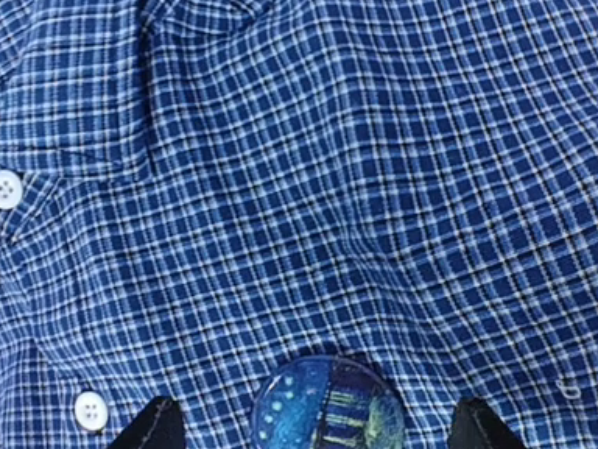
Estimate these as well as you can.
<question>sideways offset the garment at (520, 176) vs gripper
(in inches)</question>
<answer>It comes to 1.8 inches right.</answer>
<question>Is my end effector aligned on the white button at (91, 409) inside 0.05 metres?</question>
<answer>No</answer>
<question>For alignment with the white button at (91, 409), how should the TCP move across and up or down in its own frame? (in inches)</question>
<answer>Shift 2.8 inches left and 1.9 inches down.</answer>
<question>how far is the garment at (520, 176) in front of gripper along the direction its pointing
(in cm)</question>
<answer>4.0 centimetres from the fingertips.</answer>
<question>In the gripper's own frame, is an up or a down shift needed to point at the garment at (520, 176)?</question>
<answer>It's up in the gripper's frame.</answer>
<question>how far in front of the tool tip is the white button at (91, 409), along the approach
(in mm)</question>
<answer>34 millimetres more.</answer>
